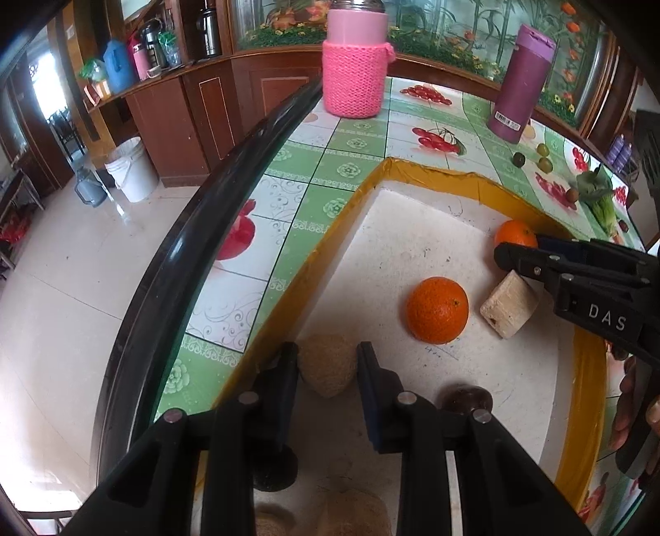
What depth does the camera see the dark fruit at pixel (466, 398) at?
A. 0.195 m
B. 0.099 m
B

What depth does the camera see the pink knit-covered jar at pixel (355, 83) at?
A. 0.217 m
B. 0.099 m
A

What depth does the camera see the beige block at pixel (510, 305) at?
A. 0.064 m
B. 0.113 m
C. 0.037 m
B

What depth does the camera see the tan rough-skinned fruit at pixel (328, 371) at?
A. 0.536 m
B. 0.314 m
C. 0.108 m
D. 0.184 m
C

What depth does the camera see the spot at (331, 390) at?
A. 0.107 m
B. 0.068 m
A

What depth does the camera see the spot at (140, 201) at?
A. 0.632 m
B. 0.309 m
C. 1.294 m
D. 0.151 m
C

